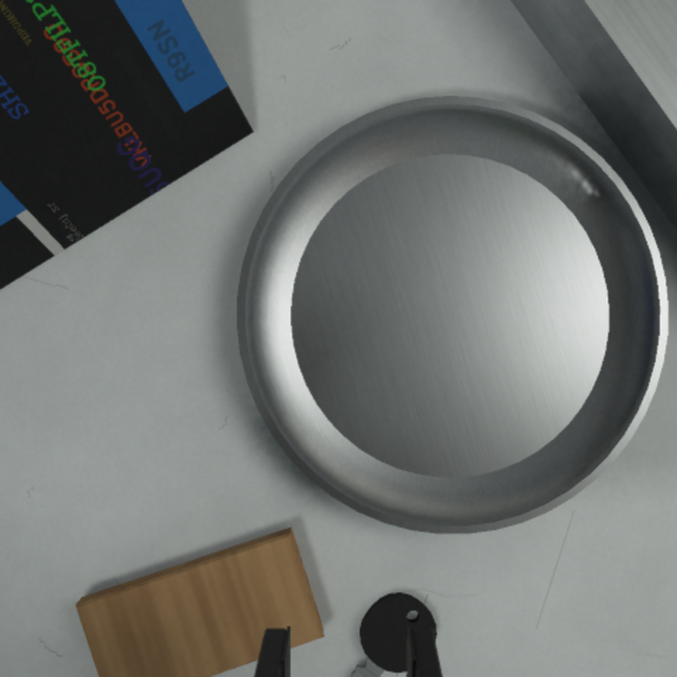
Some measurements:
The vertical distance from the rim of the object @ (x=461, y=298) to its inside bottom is 0.9 centimetres.
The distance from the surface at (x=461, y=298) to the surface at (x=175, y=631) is 13.6 centimetres.
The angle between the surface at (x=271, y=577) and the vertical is 90°.
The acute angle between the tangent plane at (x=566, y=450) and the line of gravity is 67°.
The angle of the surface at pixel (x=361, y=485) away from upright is 58°.
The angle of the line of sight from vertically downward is 3°.
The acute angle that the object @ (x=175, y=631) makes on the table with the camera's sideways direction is 17°.
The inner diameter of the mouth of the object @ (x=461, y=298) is 13.2 centimetres.
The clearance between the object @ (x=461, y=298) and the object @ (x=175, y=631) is 1.7 centimetres.
